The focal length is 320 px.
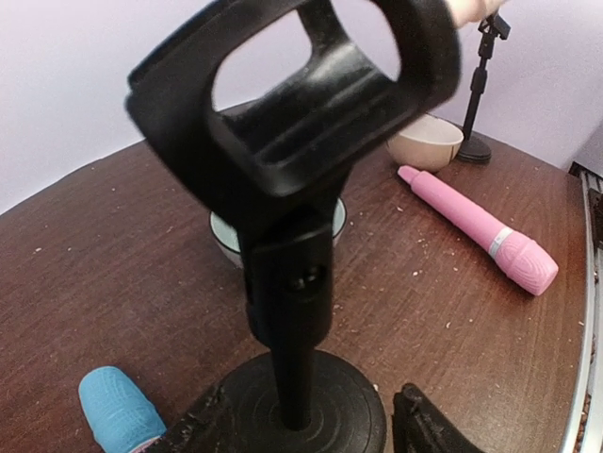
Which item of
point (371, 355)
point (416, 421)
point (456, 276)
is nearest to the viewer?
point (416, 421)

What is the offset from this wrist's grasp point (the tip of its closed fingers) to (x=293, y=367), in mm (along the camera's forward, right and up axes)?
(7, -6, 9)

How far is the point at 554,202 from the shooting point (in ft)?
1.301

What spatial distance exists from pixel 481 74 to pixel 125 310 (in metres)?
0.569

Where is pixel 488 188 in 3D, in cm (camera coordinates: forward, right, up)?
(41.3, 26.4, 7.0)

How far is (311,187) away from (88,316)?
11.10 inches

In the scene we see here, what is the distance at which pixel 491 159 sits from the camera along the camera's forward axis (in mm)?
487

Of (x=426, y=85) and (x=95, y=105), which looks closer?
(x=426, y=85)

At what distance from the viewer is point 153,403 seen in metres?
0.183

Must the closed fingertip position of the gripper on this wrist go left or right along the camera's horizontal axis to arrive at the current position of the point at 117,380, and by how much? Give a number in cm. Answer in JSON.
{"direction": "left", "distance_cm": 12.1}

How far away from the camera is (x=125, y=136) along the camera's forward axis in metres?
0.510

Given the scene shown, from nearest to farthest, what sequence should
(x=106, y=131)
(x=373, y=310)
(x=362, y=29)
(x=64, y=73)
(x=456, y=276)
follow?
(x=373, y=310)
(x=456, y=276)
(x=64, y=73)
(x=106, y=131)
(x=362, y=29)

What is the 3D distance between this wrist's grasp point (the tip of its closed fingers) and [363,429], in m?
0.103

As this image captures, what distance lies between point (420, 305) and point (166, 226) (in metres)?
0.273

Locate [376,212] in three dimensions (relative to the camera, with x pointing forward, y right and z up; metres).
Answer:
(0.354, 0.076, 0.026)

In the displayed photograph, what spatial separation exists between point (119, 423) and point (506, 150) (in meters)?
0.691

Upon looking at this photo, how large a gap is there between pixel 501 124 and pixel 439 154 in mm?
354

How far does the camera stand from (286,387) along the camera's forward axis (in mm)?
117

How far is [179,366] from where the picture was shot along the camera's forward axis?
20.8cm

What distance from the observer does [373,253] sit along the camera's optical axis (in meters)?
0.305

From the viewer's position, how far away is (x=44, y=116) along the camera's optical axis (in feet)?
1.214

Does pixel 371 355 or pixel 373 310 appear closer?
pixel 371 355

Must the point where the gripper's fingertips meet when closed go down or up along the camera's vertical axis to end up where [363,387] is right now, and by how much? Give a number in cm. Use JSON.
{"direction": "down", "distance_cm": 4.5}

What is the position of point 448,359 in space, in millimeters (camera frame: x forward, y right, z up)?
(216, 107, -95)

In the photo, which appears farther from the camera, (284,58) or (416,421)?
(284,58)

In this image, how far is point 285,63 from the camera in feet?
2.384

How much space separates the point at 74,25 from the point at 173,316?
498mm
